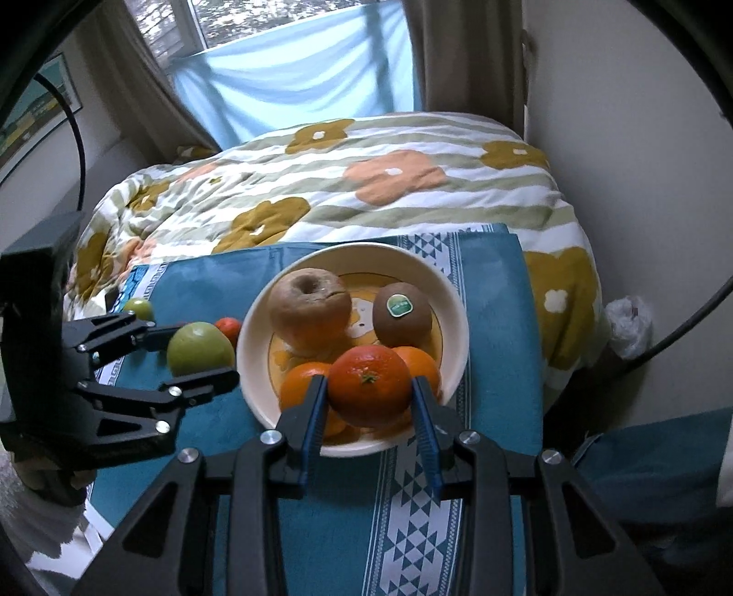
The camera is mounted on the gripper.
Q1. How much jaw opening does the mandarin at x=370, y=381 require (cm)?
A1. 3

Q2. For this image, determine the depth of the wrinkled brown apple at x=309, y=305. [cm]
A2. 21

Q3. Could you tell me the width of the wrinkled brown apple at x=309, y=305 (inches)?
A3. 3

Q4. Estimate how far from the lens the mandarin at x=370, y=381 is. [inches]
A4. 4

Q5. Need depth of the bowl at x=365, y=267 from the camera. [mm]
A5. 286

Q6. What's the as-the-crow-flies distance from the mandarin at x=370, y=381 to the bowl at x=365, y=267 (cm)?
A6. 19

